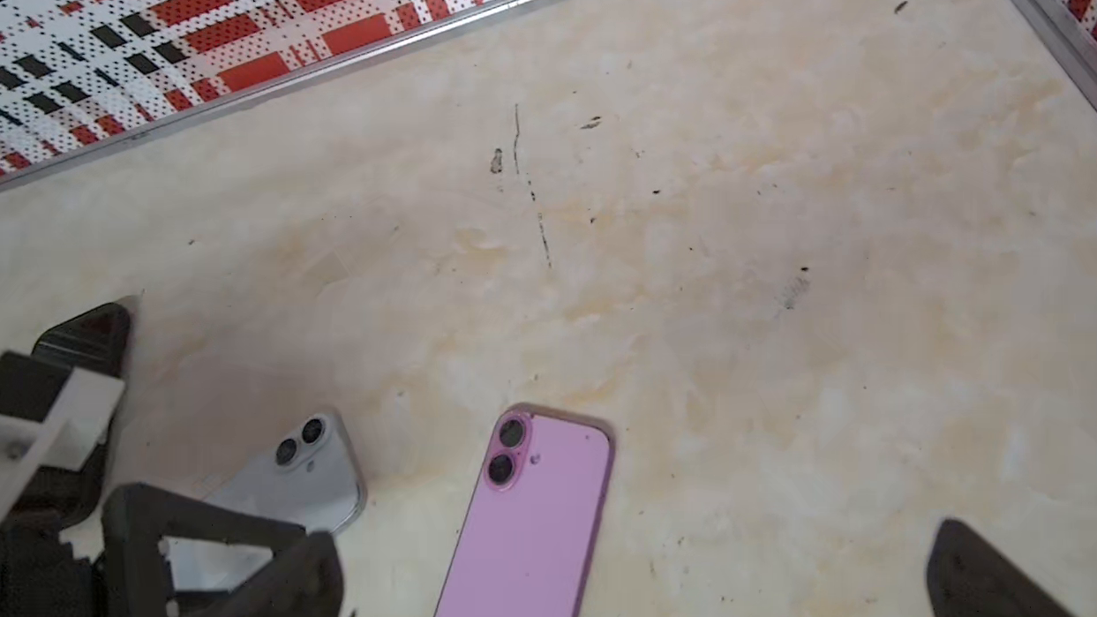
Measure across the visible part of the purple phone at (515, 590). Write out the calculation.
True size ≈ 7.2 cm
Endpoints: (446, 574), (579, 606)
Size in the image = √((579 − 446)² + (606 − 574)²) = 137 px
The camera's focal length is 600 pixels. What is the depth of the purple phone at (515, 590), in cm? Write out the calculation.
Distance from the camera = focal length × true size / size in the image = 600 × 7.2 / 137 = 31.5 cm
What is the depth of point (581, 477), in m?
0.315
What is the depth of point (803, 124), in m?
0.395
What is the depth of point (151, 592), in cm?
20.4
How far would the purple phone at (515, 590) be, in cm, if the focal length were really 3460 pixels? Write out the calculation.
Distance from the camera = focal length × true size / size in the image = 3460 × 7.2 / 137 = 181.8 cm
